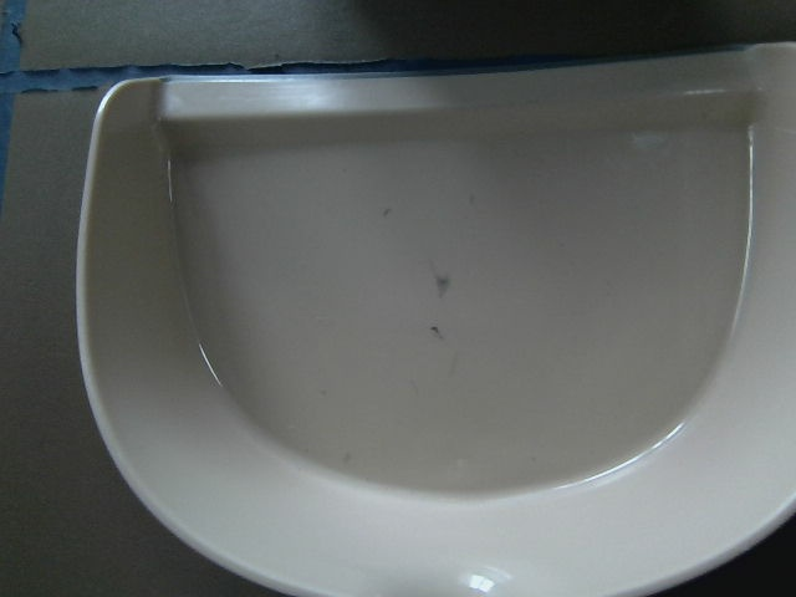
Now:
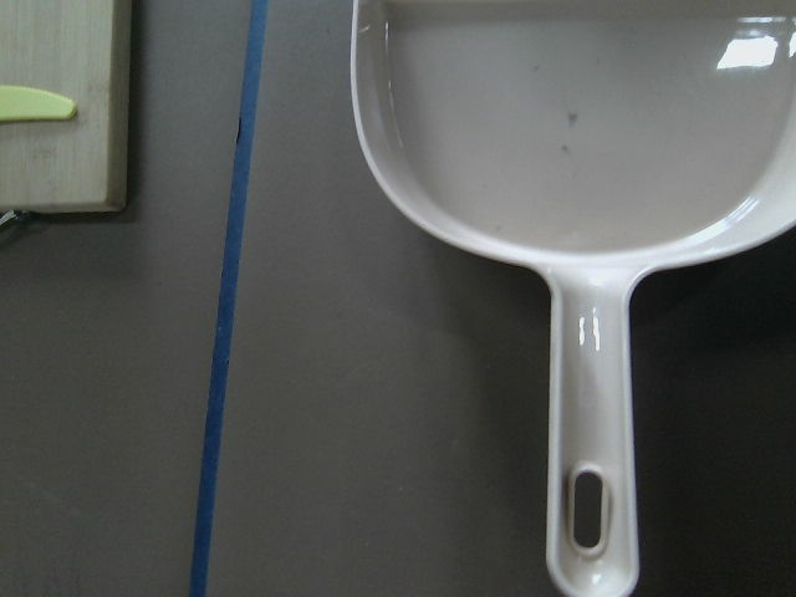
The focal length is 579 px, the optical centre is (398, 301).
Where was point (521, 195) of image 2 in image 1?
[378, 403]
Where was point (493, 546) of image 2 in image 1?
out of view
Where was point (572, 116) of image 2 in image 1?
[442, 280]
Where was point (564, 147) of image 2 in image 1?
[434, 327]
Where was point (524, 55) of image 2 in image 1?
[367, 195]
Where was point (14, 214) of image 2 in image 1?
out of view
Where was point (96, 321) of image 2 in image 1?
out of view
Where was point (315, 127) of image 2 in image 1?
[70, 309]
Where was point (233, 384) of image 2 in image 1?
out of view
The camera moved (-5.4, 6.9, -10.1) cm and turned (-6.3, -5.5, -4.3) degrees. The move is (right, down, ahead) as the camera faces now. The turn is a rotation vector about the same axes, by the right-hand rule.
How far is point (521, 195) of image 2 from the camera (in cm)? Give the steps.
Match in image 1: (378, 403)
Lens distortion: small
Without the rotation = (378, 403) rotated by (6.3, 5.5, 4.3) degrees = (428, 339)
Parallax in y = 339 - 195 = 144 px
Pixels from centre = 339 - 301 = 38 px
Depth = (focal length * move down - pixels from centre * move ahead) / parallax = (579 * 6.9 - 38 * (-10.1)) / 144 = (3995.1 - (-383.8)) / 144 = 4378.9 / 144 = 30.4 cm
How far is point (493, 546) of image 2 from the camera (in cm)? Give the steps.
Match in image 1: out of view, so can't triangulate
Depth ~ 30.0 cm
